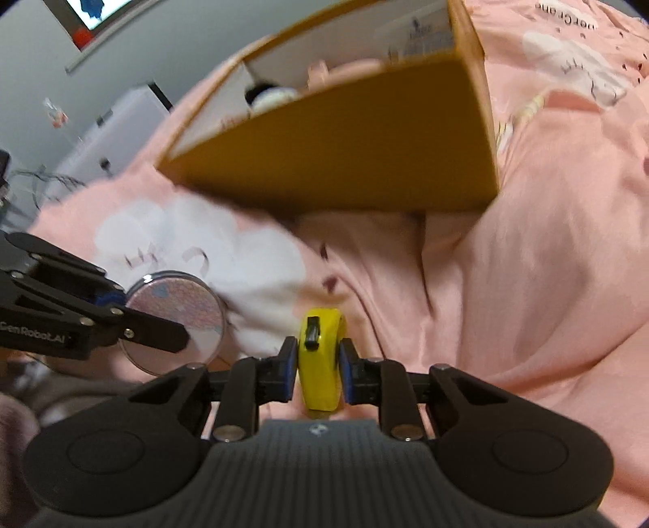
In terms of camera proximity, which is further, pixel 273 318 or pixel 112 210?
pixel 112 210

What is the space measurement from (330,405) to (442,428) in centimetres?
8.0

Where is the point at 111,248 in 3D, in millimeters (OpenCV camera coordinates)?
(-181, -21, 219)

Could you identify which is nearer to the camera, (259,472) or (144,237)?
(259,472)

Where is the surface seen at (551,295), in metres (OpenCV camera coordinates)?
(0.121, 0.012, 0.124)

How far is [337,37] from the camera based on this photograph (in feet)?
0.983

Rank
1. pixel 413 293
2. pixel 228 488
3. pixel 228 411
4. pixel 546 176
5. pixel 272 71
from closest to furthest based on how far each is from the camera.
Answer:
pixel 228 488 → pixel 228 411 → pixel 546 176 → pixel 413 293 → pixel 272 71

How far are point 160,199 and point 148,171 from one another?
5.2 centimetres

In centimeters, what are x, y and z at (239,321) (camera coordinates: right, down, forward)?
(-5.6, 3.3, 20.6)

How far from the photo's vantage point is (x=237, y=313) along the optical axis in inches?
8.10

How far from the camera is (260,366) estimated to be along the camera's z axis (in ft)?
0.329

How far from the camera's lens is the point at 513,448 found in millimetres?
43

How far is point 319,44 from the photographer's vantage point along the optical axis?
12.46 inches

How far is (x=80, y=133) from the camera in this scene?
2.586 feet

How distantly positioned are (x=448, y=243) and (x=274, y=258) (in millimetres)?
127

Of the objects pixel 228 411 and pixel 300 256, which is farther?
pixel 300 256

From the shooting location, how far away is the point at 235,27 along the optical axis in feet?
3.482

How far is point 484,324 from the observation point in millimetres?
169

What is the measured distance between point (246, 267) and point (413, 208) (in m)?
0.135

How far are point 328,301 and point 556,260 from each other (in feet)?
0.486

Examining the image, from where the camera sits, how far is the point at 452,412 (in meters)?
0.063

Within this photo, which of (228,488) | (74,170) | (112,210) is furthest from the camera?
(74,170)

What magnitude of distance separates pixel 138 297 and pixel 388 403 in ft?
0.473
